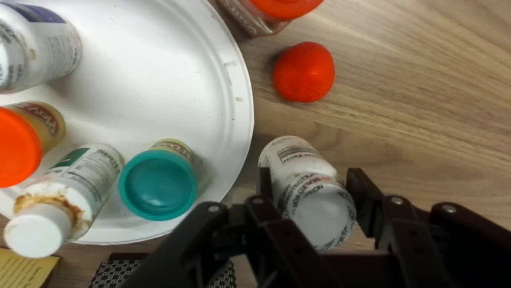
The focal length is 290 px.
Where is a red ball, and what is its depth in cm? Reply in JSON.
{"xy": [304, 73], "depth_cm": 19.6}
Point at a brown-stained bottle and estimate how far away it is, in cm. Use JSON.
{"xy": [93, 168], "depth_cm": 19.6}
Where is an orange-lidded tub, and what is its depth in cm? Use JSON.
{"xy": [50, 124], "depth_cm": 20.3}
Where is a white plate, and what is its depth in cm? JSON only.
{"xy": [171, 76], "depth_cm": 22.5}
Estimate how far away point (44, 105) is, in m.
0.213
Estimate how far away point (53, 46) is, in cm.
16.8
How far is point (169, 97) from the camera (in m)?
0.230
